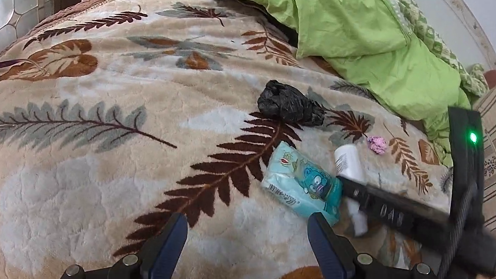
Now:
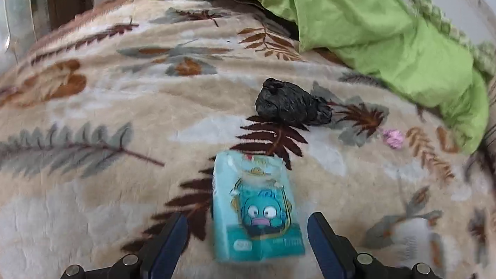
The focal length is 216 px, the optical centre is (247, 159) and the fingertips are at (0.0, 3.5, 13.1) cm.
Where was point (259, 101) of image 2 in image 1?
[261, 99]
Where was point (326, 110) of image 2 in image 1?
[320, 113]
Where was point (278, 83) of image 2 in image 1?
[280, 85]
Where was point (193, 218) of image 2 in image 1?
[202, 197]
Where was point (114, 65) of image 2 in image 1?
[125, 51]
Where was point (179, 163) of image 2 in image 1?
[190, 147]
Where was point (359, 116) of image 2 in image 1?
[347, 122]
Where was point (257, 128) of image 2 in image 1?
[258, 123]
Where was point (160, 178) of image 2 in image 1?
[172, 159]
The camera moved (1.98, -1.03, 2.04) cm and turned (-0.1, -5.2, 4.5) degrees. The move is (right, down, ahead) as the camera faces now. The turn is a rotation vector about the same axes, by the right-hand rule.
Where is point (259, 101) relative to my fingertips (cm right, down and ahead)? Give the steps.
Same point in image 1: (261, 99)
Lens distortion: small
With the camera's turn undone = (261, 99) rotated by (0.1, 5.2, -4.5) degrees = (276, 96)
Disparity in x = 276 - 259 = 17 px
Pixels from centre = 276 - 247 = 29 px
Depth = (focal length * move right - pixels from centre * move ahead) / disparity = (216 * 1.98 - 29 * 2.04) / 17 = (427.68 - 59.16) / 17 = 368.52 / 17 = 21.7 cm
Right of the camera = (x - centre x) * depth / focal length = (259 - 247) * 21.7 / 216 = 1.2 cm
Down from the camera = (y - centre y) * depth / focal length = (101 - 159) * 21.7 / 216 = -5.8 cm
Offset = (right, down, depth) - fingertips = (1.2, -5.8, 21.7) - (0.0, 3.5, 13.1) = (1.2, -9.3, 8.6) cm
Is that point where the fingertips would close? no
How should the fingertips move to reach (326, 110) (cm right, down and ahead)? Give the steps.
Same point in image 1: (320, 113)
Lens distortion: too large to triangulate
Depth by eye ~ 20.8 cm
Right of the camera ~ 8.1 cm
Down from the camera ~ -5.1 cm
Offset = (right, down, depth) - fingertips = (8.1, -5.1, 20.8) - (0.0, 3.5, 13.1) = (8.1, -8.6, 7.7) cm
Is that point where the fingertips would close? no
